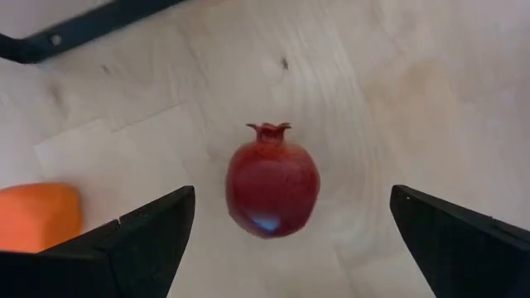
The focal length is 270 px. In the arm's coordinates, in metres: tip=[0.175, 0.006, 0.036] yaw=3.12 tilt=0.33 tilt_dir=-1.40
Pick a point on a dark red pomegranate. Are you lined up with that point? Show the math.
Dark red pomegranate: pixel (272, 180)
Where the gripper would land: (291, 194)
Gap right in the picture ≈ -0.008 m
Gap up in the picture ≈ 0.006 m
Picture right, in the arm's axes = (cos(yaw), sin(yaw)) = (cos(3.12), sin(3.12)) = (-1.000, 0.022)
Picture up, in the arm's axes = (-sin(yaw), cos(yaw)) = (-0.022, -1.000)
Move = gap right × picture right + gap up × picture up = -0.008 × (-1.000, 0.022) + 0.006 × (-0.022, -1.000) = (0.008, -0.006) m
Goal = tip + move = (0.175, 0.006) + (0.008, -0.006) = (0.183, 0.000) m
Length of the move = √(0.008² + (-0.006)²) = 0.010 m
Lined up (within 0.02 m)? 0.010 < 0.02, so yes
